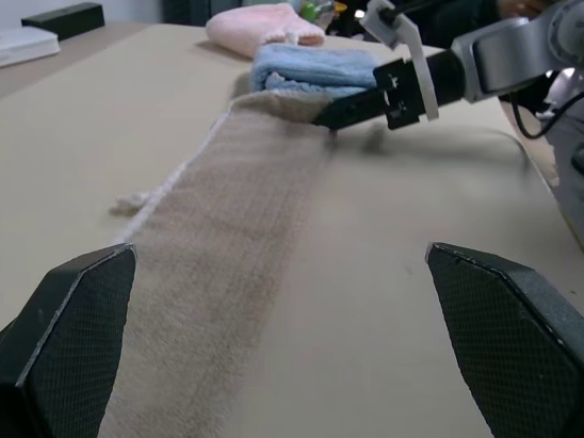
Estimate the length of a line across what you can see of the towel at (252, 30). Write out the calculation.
True size ~ 16.1 cm
Opposite edges: (209, 39), (306, 21)
Apparent size = sqrt((306 - 209)**2 + (39 - 21)**2) = 99 px
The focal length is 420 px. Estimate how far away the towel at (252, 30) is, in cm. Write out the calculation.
Depth = focal length * true size / apparent size = 420 * 16.1 / 99 = 68.3 cm
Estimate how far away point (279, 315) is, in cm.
22.8
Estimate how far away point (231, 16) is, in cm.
67.5
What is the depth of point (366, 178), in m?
0.350
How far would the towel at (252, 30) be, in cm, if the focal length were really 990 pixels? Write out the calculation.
Depth = focal length * true size / apparent size = 990 * 16.1 / 99 = 161.0 cm
